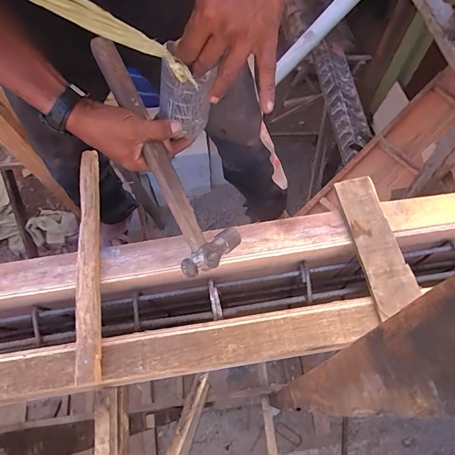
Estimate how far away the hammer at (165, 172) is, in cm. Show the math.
Edge pixels: (111, 41), (205, 271)
Actual size across the view ≈ 32.2 cm
Apparent size = √((205 − 111)² + (271 − 41)²) = 248 px
Focal length ≈ 350 px
Depth = focal length × actual size / apparent size = 350 × 32.2 / 248 = 45.4 cm
